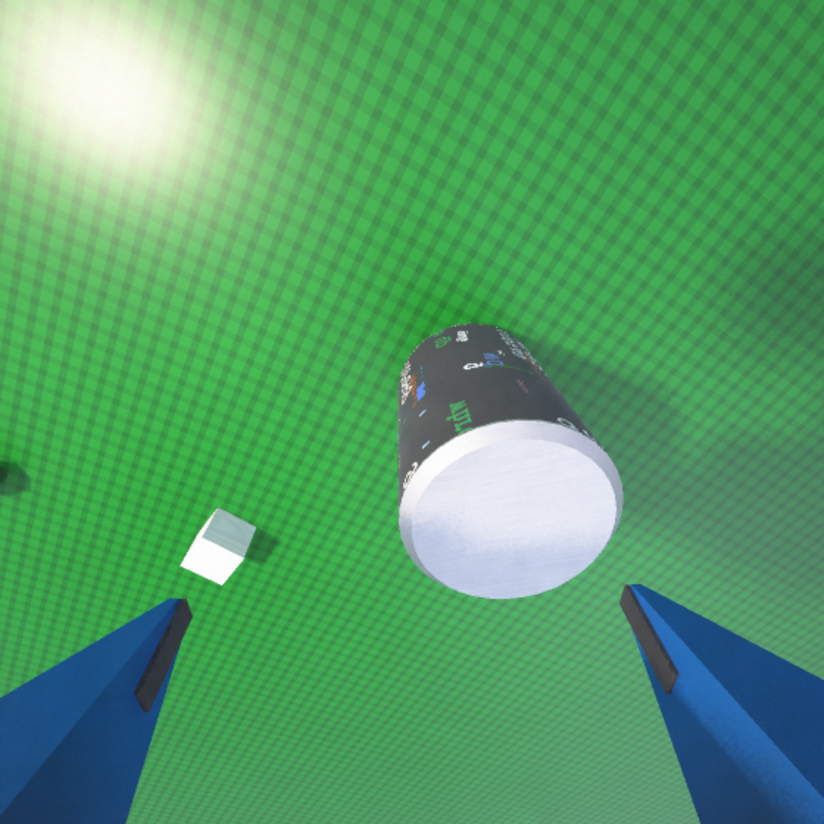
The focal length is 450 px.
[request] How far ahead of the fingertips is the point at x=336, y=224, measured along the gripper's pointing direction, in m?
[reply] Something like 0.153 m.
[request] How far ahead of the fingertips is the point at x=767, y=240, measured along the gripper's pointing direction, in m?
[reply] Something like 0.153 m.
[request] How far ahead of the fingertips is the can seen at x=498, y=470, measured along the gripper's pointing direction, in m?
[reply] Something like 0.042 m.
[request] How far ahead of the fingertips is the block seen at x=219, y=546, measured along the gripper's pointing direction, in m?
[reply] Something like 0.123 m.
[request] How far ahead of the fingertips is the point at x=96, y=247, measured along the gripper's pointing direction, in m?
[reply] Something like 0.152 m.
